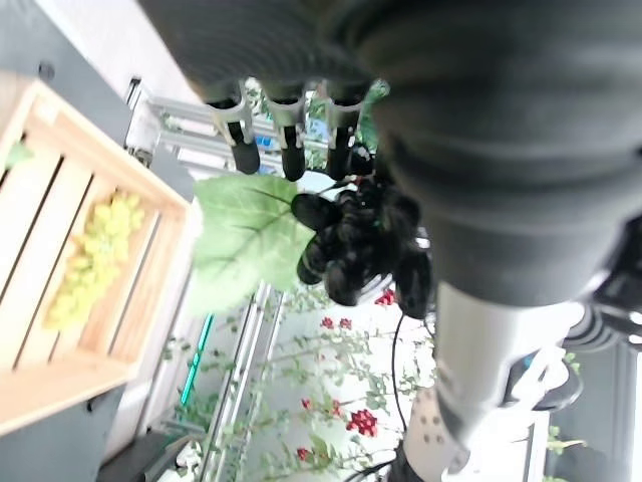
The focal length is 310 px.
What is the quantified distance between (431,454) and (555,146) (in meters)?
0.30

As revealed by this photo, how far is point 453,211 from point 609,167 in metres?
0.03

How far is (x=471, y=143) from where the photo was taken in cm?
6.5

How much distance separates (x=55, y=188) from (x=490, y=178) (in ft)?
1.99

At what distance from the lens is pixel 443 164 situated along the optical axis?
7.3cm

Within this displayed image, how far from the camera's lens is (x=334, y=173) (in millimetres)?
270

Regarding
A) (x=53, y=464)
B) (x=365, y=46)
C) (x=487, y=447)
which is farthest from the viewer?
(x=53, y=464)

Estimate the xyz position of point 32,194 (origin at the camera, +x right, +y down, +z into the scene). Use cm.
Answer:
(-40.9, -9.0, 43.8)

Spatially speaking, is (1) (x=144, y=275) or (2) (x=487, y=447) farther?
(1) (x=144, y=275)

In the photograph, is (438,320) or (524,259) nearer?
(524,259)

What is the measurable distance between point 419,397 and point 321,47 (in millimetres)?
296

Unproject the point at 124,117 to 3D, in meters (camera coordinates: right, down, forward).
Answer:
(-0.372, -0.259, 0.582)

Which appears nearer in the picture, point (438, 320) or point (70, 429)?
point (438, 320)

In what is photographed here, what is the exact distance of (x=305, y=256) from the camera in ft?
0.75

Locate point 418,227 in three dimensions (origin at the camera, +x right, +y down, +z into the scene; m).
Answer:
(0.053, -0.018, 0.180)

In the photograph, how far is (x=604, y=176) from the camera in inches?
2.52

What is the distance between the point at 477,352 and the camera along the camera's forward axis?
0.10m

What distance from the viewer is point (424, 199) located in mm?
81

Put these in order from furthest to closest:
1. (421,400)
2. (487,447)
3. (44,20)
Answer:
(44,20)
(421,400)
(487,447)

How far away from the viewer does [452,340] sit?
110 millimetres

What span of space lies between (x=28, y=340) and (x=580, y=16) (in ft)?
2.16

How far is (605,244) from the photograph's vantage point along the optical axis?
0.08 m

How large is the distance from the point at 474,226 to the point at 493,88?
0.03 meters
